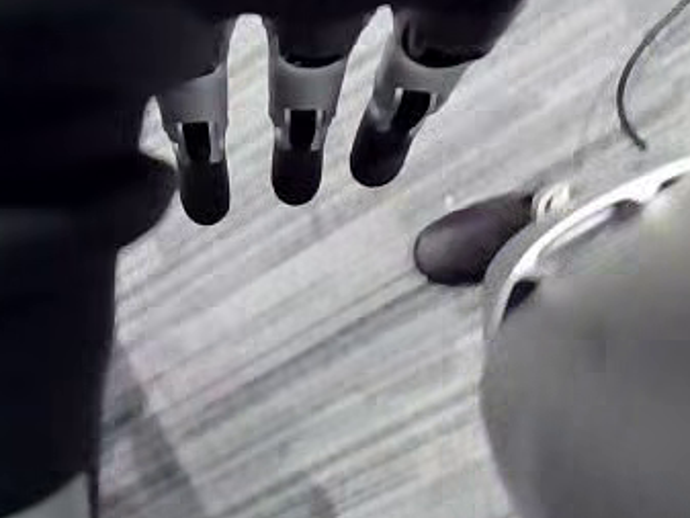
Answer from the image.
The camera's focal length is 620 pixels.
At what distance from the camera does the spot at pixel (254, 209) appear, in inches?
Around 25.3 in.
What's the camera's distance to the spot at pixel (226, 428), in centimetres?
Around 62.6 cm.
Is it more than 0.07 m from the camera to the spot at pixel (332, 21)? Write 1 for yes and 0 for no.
1
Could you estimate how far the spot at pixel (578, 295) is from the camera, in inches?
Around 6.6 in.
